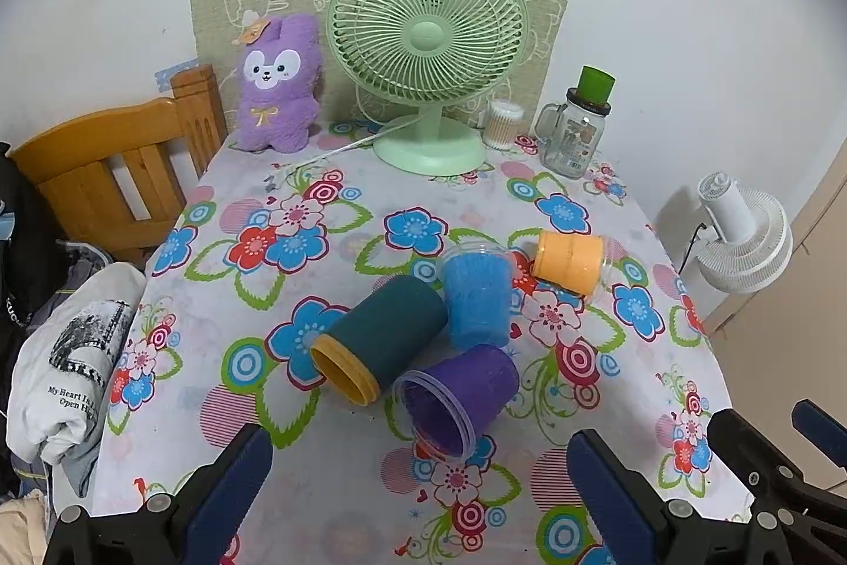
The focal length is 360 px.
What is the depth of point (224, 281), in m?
0.355
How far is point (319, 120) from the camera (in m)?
0.560
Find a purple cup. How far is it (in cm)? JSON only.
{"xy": [462, 395], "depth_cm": 23.9}
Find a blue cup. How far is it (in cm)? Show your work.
Location: (478, 299)
Edge pixels: (444, 299), (513, 292)
Span in pixels = sqrt((513 - 444)^2 + (299 - 292)^2) = 69 px
True span: about 6.2 cm
Distance = focal length * true span / span in pixels = 360 * 6.2 / 69 = 32.3 cm
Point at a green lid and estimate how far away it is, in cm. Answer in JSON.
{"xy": [595, 85], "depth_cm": 39.8}
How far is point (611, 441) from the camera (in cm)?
29.6
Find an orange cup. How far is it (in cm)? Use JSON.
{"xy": [568, 260], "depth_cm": 34.9}
